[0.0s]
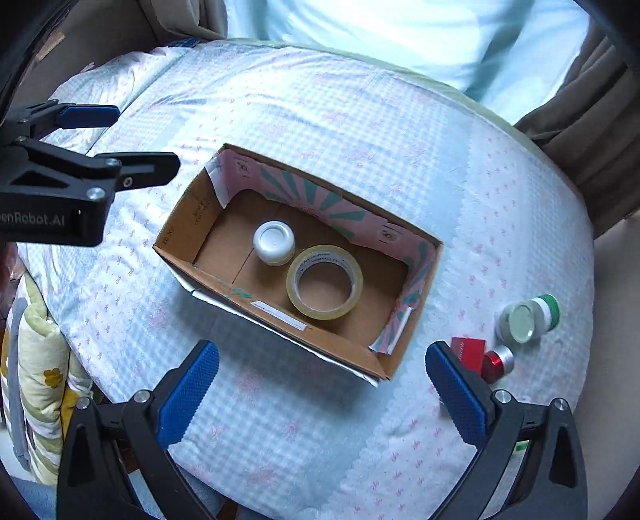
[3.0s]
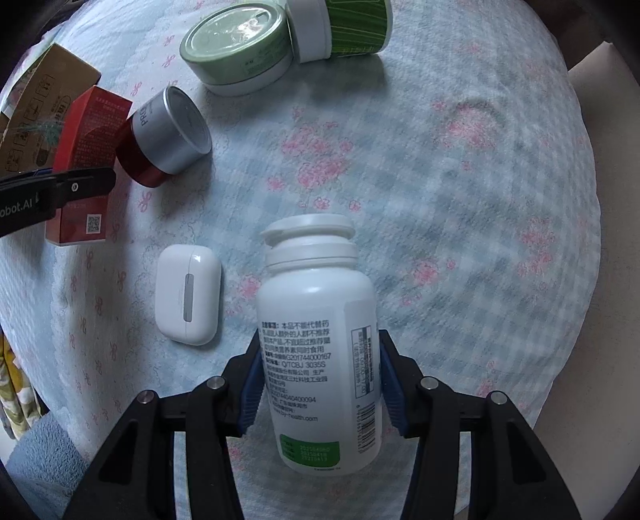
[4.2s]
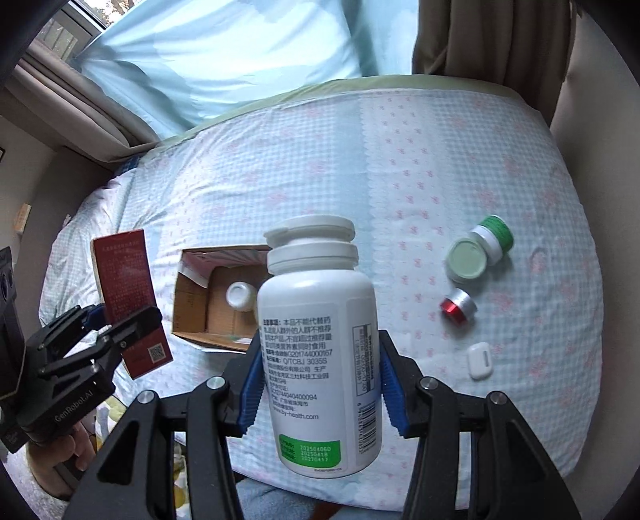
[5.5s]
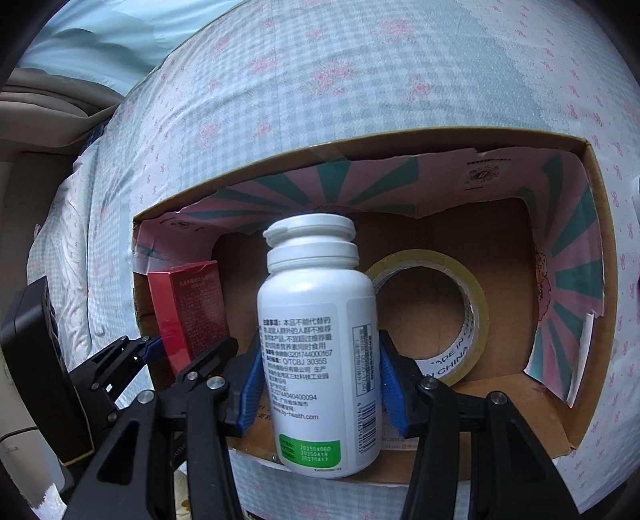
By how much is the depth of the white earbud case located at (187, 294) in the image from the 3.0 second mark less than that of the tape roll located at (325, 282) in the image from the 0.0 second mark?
22.0 cm.
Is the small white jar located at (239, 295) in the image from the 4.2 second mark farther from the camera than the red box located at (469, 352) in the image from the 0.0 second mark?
Yep.
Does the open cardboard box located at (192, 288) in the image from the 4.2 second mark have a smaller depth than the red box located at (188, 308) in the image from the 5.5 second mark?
Nope.
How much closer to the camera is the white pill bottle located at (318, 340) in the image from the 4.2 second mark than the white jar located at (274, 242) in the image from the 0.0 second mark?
22.9 cm.
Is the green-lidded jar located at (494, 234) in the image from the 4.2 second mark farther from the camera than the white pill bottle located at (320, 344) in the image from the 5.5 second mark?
Yep.
